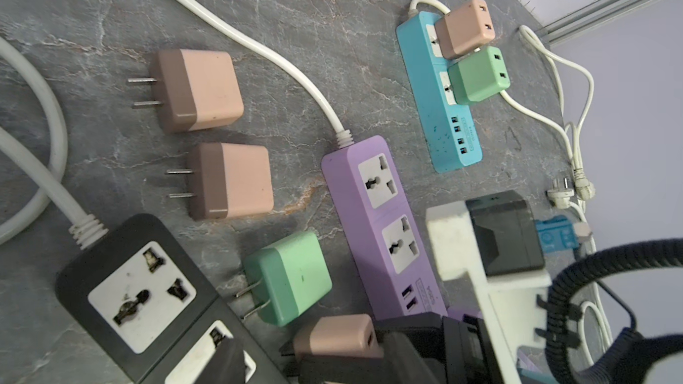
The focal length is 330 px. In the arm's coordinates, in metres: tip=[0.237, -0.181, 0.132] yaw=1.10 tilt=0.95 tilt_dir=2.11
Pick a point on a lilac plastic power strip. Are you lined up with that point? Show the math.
Lilac plastic power strip: pixel (376, 216)
Going straight down, the gripper lands at: (194, 325)
Error right in the image ~ 0.129 m
Error up in the image ~ 0.061 m
Image right, in the arm's axes = (cos(yaw), sin(yaw)) = (cos(1.10), sin(1.10)) = (0.454, 0.891)
Image up, in the arm's axes = (-sin(yaw), cos(yaw)) = (-0.891, 0.454)
Move = error right * image right + error up * image up = 0.129 * (0.454, 0.891) + 0.061 * (-0.891, 0.454) = (0.004, 0.143) m
Goal = tip + move = (0.237, -0.181) + (0.004, 0.143) = (0.241, -0.038) m
Length of the move = sqrt(0.004**2 + 0.143**2) = 0.143 m
Lined up (within 0.02 m)? 0.143 >= 0.02, so no
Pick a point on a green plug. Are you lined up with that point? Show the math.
Green plug: pixel (478, 74)
Going straight down, the gripper lands at: (194, 325)
Error right in the image ~ 0.247 m
Error up in the image ~ 0.198 m
Image right, in the arm's axes = (cos(yaw), sin(yaw)) = (cos(1.10), sin(1.10)) = (0.454, 0.891)
Image up, in the arm's axes = (-sin(yaw), cos(yaw)) = (-0.891, 0.454)
Move = error right * image right + error up * image up = 0.247 * (0.454, 0.891) + 0.198 * (-0.891, 0.454) = (-0.064, 0.310) m
Goal = tip + move = (0.237, -0.181) + (-0.064, 0.310) = (0.173, 0.129) m
Length of the move = sqrt((-0.064)**2 + 0.310**2) = 0.317 m
Lined up (within 0.02 m)? 0.317 >= 0.02, so no
